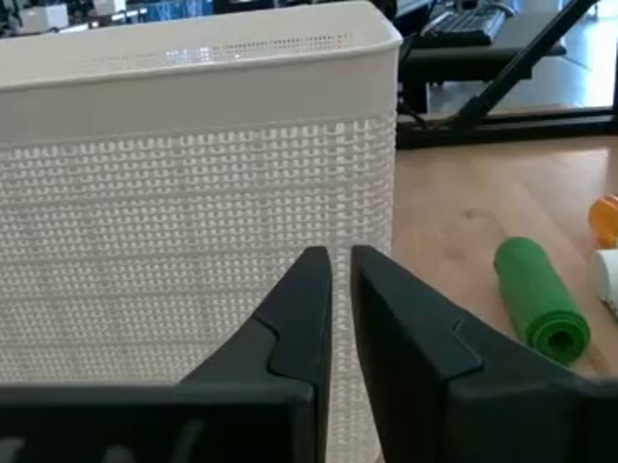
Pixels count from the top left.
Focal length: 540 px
range to the green block @ <538, 300> from gripper tips:
0.295 m
